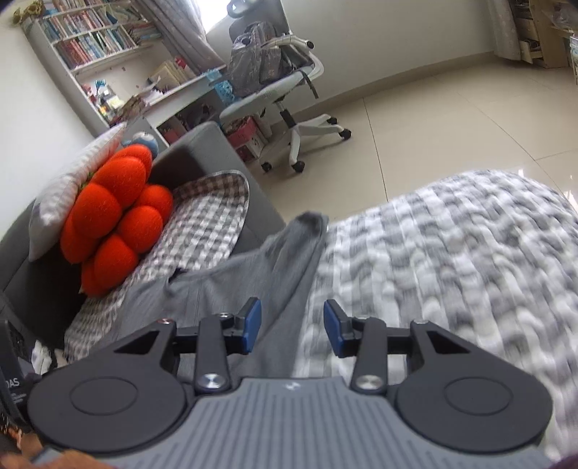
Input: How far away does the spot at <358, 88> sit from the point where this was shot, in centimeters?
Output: 173.2
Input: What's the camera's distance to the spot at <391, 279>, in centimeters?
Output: 19.7
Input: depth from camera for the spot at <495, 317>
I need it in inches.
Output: 5.1
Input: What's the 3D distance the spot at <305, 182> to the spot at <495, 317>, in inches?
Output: 47.0
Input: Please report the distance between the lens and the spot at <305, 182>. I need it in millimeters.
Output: 1278
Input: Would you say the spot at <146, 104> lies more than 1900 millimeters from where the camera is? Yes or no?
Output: No.
